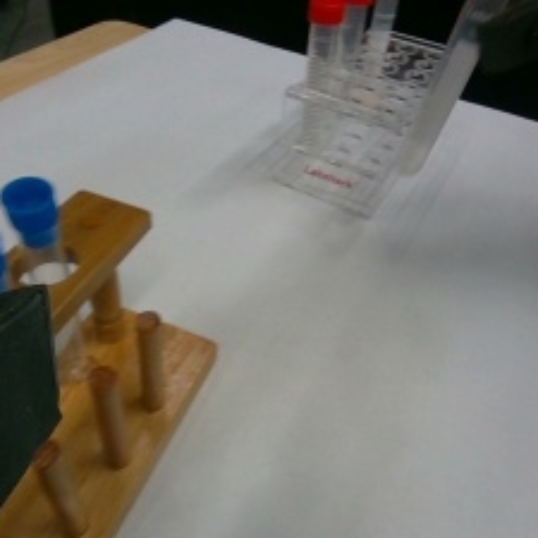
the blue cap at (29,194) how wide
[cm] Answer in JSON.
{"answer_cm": 1.4}
